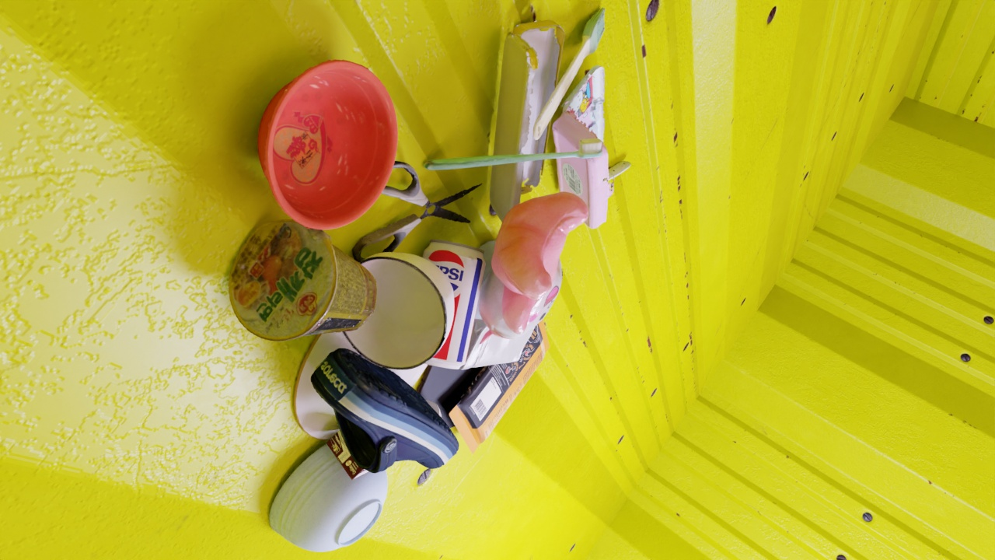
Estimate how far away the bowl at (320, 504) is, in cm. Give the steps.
Edge pixels: (329, 448), (288, 541)
Actual span: about 12.1 cm
Span in the image = sqrt((329 - 288)^2 + (541 - 448)^2) = 102 px
Focal length: about 710 px
Distance from the camera = focal length * actual span / span in the image = 710 * 12.1 / 102 = 84.2 cm
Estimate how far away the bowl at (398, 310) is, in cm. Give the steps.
Edge pixels: (398, 252), (398, 369)
Actual span: about 11.6 cm
Span in the image = 369 - 252 = 117 px
Distance from the camera = focal length * actual span / span in the image = 710 * 11.6 / 117 = 70.4 cm
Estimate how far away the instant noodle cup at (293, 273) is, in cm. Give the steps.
Edge pixels: (228, 281), (376, 281)
Actual span: about 12.8 cm
Span in the image = 376 - 228 = 148 px
Distance from the camera = focal length * actual span / span in the image = 710 * 12.8 / 148 = 61.4 cm
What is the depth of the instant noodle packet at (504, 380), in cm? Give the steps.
Edge pixels: (544, 326), (459, 433)
Actual span: about 21.0 cm
Span in the image = sqrt((544 - 459)^2 + (433 - 326)^2) = 137 px
Distance from the camera = focal length * actual span / span in the image = 710 * 21.0 / 137 = 108.8 cm
